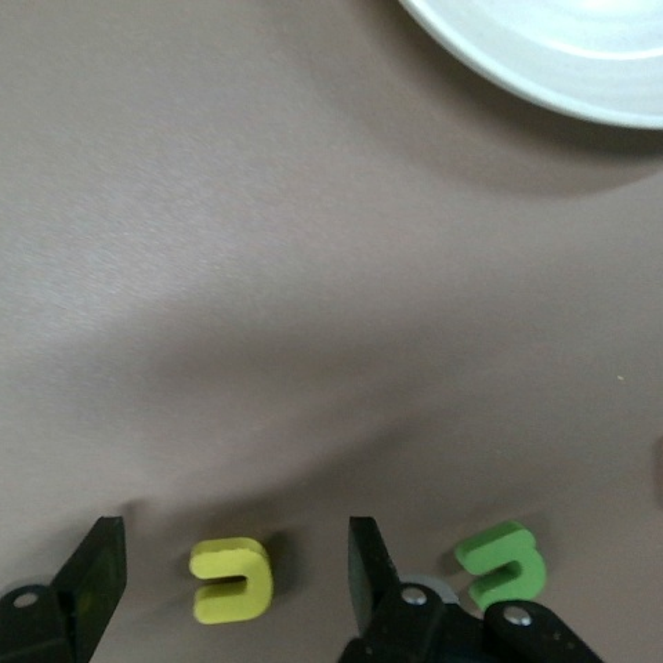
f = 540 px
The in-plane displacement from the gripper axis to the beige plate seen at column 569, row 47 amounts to 10.2 centimetres to the right and 15.1 centimetres up.
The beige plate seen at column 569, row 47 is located 18.2 centimetres from the end effector's fingertips.
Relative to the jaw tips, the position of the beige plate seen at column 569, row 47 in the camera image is higher.
